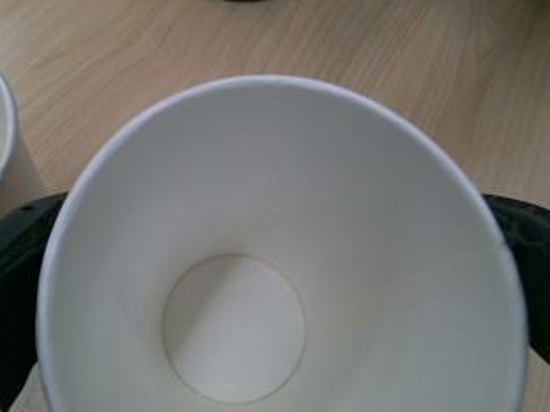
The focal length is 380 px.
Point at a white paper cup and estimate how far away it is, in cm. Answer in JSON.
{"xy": [280, 274], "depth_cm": 13.4}
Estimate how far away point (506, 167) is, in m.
0.222
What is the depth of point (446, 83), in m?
0.244
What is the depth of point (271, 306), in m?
0.132
